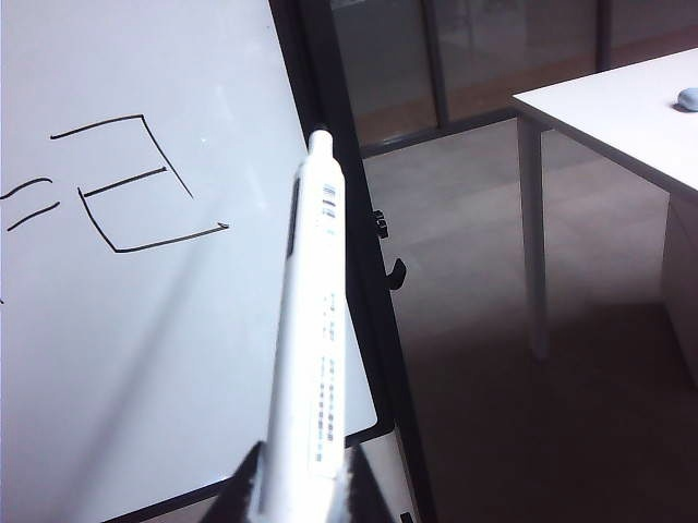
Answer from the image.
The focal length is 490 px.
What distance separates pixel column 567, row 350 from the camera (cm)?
153
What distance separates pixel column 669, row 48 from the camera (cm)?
328
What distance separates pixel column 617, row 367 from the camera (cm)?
143
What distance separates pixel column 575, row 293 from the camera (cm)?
174
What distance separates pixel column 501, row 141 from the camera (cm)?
316
